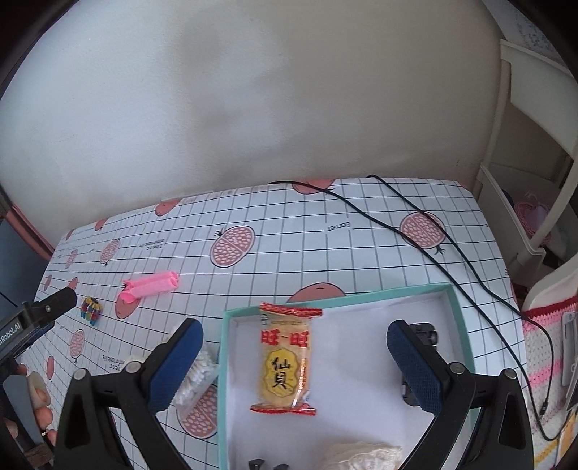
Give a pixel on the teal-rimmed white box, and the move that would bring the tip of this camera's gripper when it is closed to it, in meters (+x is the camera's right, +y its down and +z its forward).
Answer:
(459, 318), offset (0.158, 0.024, 0.032)

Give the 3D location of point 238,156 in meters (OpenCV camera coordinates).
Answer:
(-0.105, -0.194, 0.400)

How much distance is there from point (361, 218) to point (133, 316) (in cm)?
35.8

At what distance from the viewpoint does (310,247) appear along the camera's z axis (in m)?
0.272

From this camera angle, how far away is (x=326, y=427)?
153 mm

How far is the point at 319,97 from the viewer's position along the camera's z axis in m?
0.291

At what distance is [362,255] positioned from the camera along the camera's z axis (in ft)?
0.826

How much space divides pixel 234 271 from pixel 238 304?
0.152 ft

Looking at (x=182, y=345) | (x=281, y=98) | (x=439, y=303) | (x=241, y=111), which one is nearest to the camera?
(x=182, y=345)

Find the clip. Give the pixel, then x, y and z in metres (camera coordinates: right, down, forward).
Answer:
(150, 289), at (-0.200, 0.049, 0.265)

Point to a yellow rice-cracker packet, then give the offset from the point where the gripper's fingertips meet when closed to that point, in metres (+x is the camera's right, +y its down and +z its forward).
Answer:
(285, 362), offset (-0.006, 0.051, 0.038)

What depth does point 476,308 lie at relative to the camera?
181 mm

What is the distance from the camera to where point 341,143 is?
358mm

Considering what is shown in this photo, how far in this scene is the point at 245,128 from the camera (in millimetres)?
349

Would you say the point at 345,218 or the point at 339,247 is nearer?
the point at 339,247

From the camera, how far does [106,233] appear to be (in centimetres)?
41.4

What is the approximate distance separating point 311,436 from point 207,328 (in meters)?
0.163

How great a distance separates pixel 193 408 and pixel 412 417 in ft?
0.725

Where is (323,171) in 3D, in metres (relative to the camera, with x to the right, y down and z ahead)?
(0.062, -0.163, 0.414)

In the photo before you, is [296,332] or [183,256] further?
[183,256]
